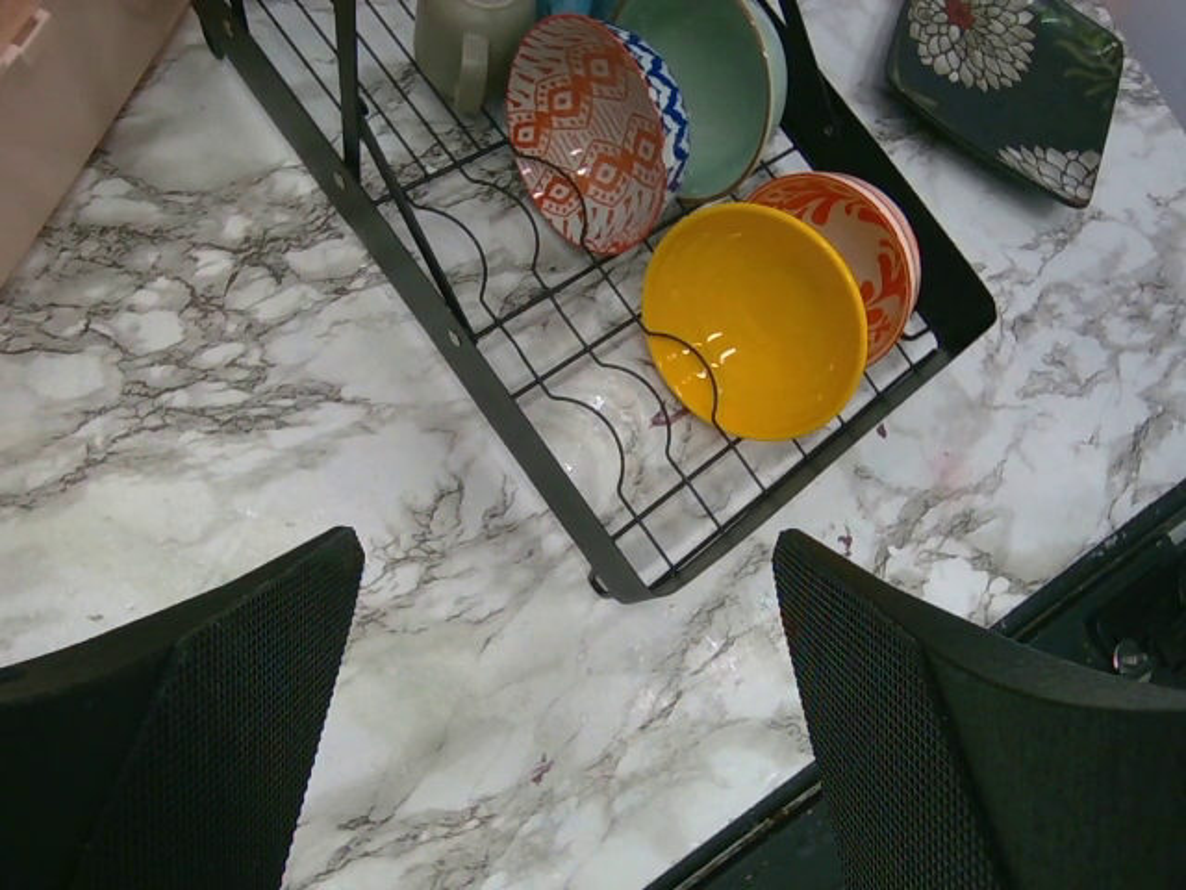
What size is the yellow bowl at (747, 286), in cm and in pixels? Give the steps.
Actual size ≈ 12.3 cm
Edges: (755, 204), (755, 438)
Size in the image = 438 − 204 = 234 px
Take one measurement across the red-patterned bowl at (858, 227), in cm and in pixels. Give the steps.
Actual size ≈ 9.4 cm
Edges: (797, 174), (905, 325)
Size in the image = √((905 − 797)² + (325 − 174)²) = 186 px
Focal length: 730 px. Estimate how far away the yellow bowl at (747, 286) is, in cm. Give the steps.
Depth = focal length × actual size / size in the image = 730 × 12.3 / 234 = 38.4 cm
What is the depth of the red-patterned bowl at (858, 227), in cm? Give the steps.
Depth = focal length × actual size / size in the image = 730 × 9.4 / 186 = 36.9 cm
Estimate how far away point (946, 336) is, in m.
0.460
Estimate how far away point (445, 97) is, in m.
0.425
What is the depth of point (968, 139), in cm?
52.9
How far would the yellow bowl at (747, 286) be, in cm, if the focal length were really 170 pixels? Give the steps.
Depth = focal length × actual size / size in the image = 170 × 12.3 / 234 = 8.9 cm
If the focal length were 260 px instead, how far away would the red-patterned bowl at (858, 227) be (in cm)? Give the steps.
Depth = focal length × actual size / size in the image = 260 × 9.4 / 186 = 13.1 cm
